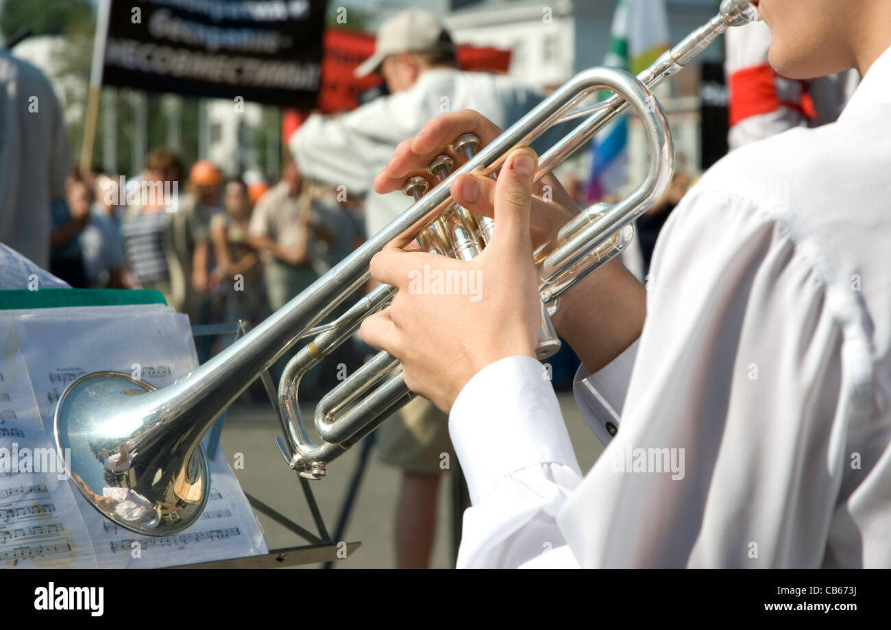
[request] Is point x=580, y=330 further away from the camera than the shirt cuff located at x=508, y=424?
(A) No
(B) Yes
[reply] (B) Yes
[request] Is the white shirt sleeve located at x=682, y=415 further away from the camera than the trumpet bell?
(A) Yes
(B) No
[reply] (B) No
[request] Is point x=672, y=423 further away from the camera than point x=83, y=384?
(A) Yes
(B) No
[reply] (B) No
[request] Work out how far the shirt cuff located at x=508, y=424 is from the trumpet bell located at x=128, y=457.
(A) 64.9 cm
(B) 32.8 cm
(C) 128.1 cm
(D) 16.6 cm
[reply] (B) 32.8 cm
